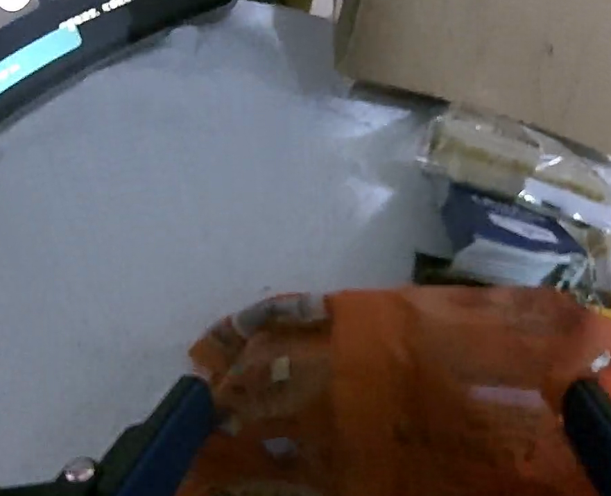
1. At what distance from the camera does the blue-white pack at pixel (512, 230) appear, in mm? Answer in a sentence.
The range from the camera to the blue-white pack at pixel (512, 230) is 143 mm.
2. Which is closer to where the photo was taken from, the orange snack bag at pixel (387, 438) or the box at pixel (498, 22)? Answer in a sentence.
The orange snack bag at pixel (387, 438) and the box at pixel (498, 22) differ in depth, and the closer of them is the orange snack bag.
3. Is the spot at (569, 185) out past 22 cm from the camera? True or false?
false
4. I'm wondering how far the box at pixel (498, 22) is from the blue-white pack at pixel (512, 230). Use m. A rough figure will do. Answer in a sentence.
The distance of the blue-white pack at pixel (512, 230) from the box at pixel (498, 22) is about 0.15 m.
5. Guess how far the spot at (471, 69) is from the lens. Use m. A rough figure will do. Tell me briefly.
The depth of the spot at (471, 69) is 0.23 m.
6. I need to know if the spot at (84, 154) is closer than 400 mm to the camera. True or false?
true
